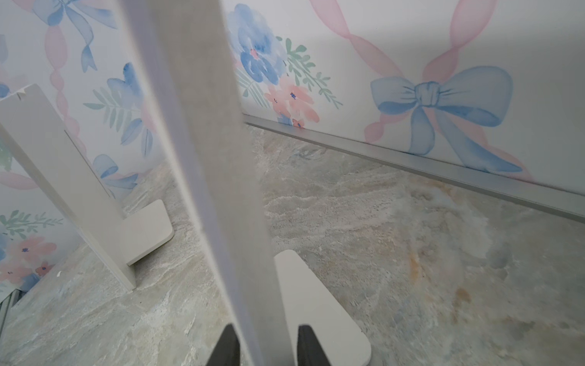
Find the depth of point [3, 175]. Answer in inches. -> approx. 22.6 inches
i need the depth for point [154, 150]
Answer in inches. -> approx. 30.8 inches
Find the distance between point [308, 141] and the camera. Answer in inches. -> approx. 18.9 inches
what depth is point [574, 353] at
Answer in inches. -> approx. 7.5 inches
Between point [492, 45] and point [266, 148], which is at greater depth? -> point [266, 148]
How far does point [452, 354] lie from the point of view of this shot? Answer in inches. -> approx. 8.4 inches
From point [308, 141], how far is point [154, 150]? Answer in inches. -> approx. 21.7 inches
